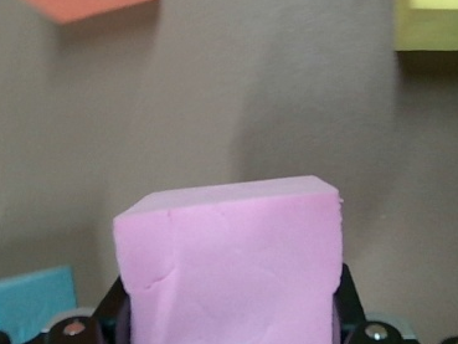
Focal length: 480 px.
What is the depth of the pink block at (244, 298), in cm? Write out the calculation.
True size ≈ 5.5 cm
Edge pixels: (132, 307), (333, 291)
Apparent size = √((333 - 132)² + (307 - 291)²) = 202 px
Distance = focal length · true size / apparent size = 480 · 5.5 / 202 = 13.1 cm
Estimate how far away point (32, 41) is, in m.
0.28
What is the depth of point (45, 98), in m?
0.27
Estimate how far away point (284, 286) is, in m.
0.13
